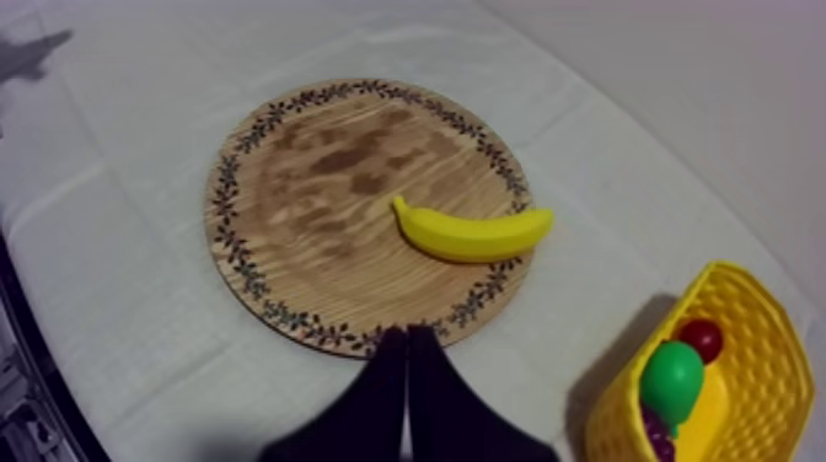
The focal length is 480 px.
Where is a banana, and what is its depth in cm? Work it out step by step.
Pixel: (468, 241)
Opposite edges: (401, 227), (540, 238)
Apparent size = √((540 − 401)² + (238 − 227)²) = 139 px
True size ≈ 11.8 cm
Depth = focal length × true size ÷ apparent size = 480 × 11.8 ÷ 139 = 40.7 cm
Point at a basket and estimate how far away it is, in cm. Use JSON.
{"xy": [744, 425], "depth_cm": 36.0}
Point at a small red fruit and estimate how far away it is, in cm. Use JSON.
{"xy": [701, 334], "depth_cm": 38.7}
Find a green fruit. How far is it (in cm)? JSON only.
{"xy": [672, 374], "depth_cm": 34.5}
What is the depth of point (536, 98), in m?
0.554
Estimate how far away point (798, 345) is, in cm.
33.1
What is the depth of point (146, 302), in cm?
33.3
